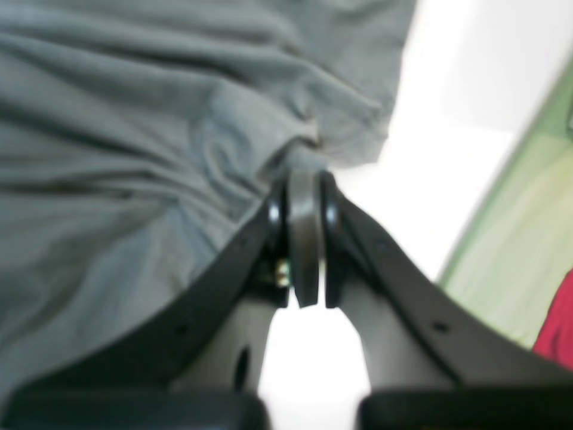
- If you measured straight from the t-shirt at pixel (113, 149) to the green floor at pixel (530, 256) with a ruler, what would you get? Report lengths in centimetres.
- About 39.2 centimetres.
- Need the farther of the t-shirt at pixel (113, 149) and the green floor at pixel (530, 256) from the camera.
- The green floor.
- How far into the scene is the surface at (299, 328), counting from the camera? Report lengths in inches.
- About 10.4 inches.
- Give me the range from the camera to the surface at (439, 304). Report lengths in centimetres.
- About 6.1 centimetres.
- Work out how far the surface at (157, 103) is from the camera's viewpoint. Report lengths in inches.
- About 7.8 inches.
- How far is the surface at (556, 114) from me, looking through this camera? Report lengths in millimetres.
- About 290 millimetres.
